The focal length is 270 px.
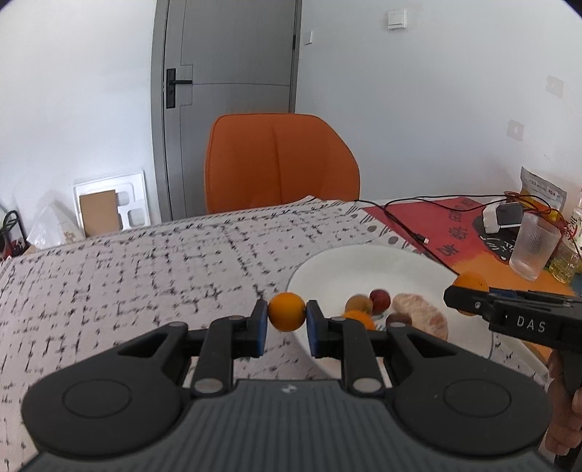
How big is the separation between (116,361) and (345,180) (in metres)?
0.78

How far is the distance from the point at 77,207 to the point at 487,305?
5.744 feet

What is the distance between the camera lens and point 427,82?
0.74m

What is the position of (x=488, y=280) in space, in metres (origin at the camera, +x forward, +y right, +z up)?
(0.335, 0.310, -0.058)

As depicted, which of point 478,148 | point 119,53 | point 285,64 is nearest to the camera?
point 478,148

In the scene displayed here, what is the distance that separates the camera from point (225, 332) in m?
0.09

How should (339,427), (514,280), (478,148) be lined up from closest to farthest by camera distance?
(339,427), (514,280), (478,148)

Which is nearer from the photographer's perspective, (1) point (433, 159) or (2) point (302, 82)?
(1) point (433, 159)

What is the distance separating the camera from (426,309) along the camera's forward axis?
0.789 feet

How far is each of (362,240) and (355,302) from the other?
17.2cm

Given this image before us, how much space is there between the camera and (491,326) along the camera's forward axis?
0.13 meters

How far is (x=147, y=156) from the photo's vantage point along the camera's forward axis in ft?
4.41

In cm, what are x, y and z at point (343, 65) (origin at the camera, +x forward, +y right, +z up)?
(110.3, 26.7, 87.3)

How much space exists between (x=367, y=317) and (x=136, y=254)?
0.30 meters

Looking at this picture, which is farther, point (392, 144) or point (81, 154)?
point (81, 154)

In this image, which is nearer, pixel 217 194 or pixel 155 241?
pixel 155 241

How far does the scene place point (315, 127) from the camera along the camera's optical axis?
2.523 ft

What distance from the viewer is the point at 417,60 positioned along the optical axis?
0.74 meters

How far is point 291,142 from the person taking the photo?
74.5 cm

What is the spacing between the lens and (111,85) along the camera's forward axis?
1046 millimetres

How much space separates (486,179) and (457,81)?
1.097 feet

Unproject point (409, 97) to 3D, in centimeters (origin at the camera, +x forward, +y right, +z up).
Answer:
(83.1, 44.9, 54.3)

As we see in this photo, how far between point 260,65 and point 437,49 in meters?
1.07
